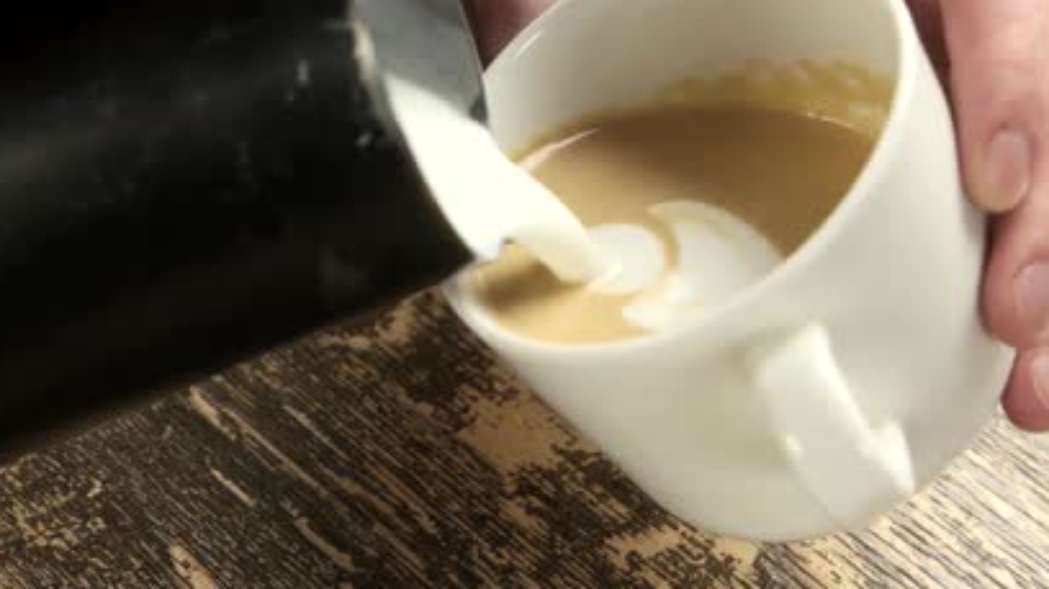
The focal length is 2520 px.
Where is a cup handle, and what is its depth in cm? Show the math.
Location: (831, 430)
Opposite edges: (775, 345), (883, 513)
Apparent size = √((883 - 775)² + (513 - 345)²) = 200 px
Actual size ≈ 3.3 cm
Distance = focal length × actual size / apparent size = 2520 × 3.3 / 200 = 41.6 cm
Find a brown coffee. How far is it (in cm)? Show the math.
Location: (692, 178)
Opposite edges: (492, 307), (888, 86)
Apparent size = √((888 - 492)² + (307 - 86)²) = 453 px
Actual size ≈ 9.0 cm
Distance = focal length × actual size / apparent size = 2520 × 9.0 / 453 = 50.1 cm
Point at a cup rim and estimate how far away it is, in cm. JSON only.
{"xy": [813, 240], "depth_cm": 41.7}
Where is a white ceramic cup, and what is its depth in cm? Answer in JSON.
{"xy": [829, 312], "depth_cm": 42.2}
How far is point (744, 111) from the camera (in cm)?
51.8
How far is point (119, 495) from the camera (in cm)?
52.4
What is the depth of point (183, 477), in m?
0.528
